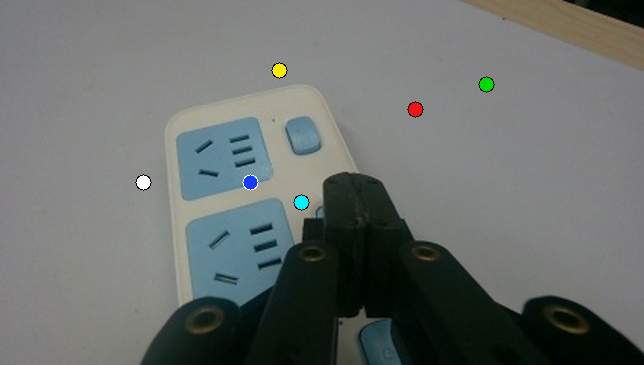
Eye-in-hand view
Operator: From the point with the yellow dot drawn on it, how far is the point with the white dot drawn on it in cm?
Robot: Approximately 10.1 cm.
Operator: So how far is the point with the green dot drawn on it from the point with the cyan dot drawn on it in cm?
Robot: Approximately 14.6 cm.
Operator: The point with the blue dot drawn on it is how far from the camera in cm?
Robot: Approximately 12.3 cm.
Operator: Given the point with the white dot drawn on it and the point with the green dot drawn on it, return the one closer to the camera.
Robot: The point with the white dot drawn on it.
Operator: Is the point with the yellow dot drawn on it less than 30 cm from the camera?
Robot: Yes.
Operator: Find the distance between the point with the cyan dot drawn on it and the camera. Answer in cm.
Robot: Approximately 11.8 cm.
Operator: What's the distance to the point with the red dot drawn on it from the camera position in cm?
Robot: Approximately 18.5 cm.
